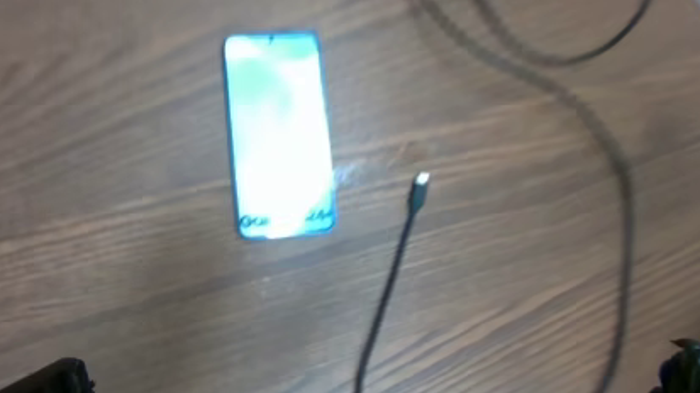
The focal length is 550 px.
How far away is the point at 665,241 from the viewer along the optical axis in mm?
492

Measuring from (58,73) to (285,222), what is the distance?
0.656 feet

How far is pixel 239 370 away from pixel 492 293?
21.3 centimetres

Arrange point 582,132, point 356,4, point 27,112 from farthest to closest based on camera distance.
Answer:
1. point 582,132
2. point 356,4
3. point 27,112

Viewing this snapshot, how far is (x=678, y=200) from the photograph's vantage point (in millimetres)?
497

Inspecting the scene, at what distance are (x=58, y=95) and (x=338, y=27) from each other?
0.218 meters

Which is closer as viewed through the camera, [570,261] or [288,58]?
[288,58]

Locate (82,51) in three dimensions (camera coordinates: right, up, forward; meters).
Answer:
(-0.199, 0.108, 0.411)

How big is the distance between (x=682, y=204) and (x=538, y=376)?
0.686 feet

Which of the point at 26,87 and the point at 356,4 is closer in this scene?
the point at 26,87

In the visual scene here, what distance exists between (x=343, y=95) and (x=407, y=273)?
153 mm

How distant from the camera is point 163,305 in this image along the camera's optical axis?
0.413 meters

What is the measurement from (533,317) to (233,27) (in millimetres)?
343

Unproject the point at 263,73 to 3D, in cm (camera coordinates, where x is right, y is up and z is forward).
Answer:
(-6.6, 9.5, 42.6)

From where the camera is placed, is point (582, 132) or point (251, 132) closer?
point (251, 132)

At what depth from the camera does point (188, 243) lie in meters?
0.418

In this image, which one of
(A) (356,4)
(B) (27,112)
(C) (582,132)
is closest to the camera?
(B) (27,112)

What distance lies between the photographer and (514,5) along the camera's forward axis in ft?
1.564

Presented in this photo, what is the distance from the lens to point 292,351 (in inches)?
16.86

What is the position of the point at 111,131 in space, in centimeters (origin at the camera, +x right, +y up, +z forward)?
(-17.7, 4.9, 41.2)

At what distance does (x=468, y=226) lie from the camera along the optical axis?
459 mm

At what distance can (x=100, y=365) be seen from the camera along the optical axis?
1.321 feet

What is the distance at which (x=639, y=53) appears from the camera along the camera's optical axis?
49.7 cm
